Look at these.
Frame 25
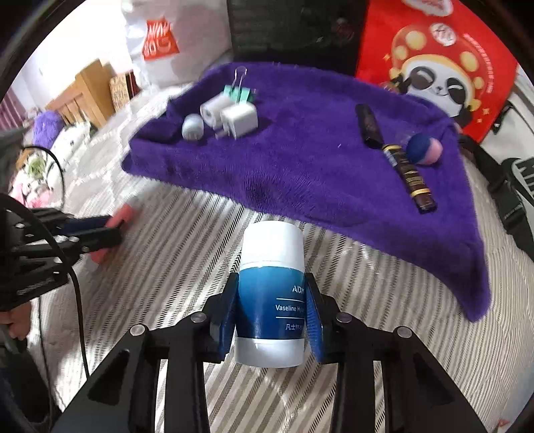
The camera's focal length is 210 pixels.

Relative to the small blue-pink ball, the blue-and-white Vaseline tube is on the left in the image.
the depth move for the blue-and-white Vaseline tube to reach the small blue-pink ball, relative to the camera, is farther
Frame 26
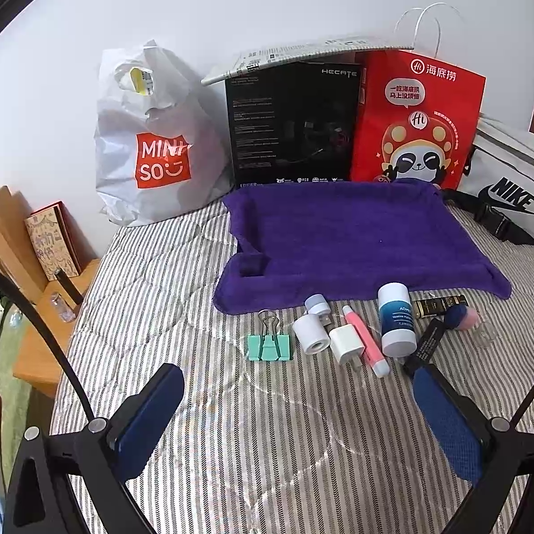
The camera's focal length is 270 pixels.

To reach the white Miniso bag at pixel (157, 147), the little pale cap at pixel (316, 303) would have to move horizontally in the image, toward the left.
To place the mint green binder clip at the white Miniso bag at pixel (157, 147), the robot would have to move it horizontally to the left in the image.
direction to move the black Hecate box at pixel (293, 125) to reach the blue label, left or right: right
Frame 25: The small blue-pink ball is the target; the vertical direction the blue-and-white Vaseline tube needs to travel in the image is up.
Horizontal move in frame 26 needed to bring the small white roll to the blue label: right.
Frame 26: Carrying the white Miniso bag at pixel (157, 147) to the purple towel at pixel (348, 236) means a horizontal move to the right in the frame.
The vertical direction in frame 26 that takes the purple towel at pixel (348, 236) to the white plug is down.
